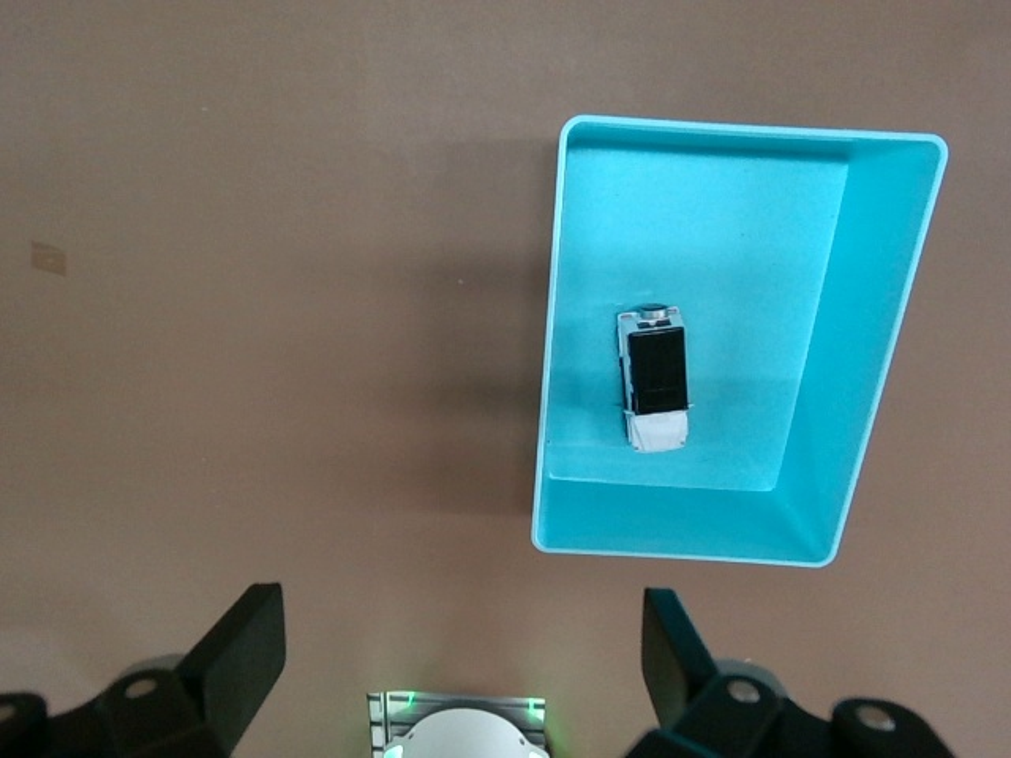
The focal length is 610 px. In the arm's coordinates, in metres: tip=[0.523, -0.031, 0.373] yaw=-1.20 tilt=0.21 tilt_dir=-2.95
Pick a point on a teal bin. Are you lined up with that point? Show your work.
Teal bin: pixel (781, 236)
Spot straight below the gripper: (508, 312)
Offset right in the picture ≈ 0.222 m
Offset up in the picture ≈ 0.063 m
Picture right, in the arm's axes = (cos(yaw), sin(yaw)) = (cos(-1.20), sin(-1.20)) = (0.362, -0.932)
Picture up, in the arm's axes = (-sin(yaw), cos(yaw)) = (0.932, 0.362)
Move = offset right × picture right + offset up × picture up = 0.222 × (0.362, -0.932) + 0.063 × (0.932, 0.362) = (0.139, -0.184) m
Target = tip + move = (0.523, -0.031) + (0.139, -0.184) = (0.662, -0.215) m
Length of the move = √(0.139² + (-0.184)²) = 0.231 m
Lined up (within 0.02 m)? 0.231 ≥ 0.02, so no
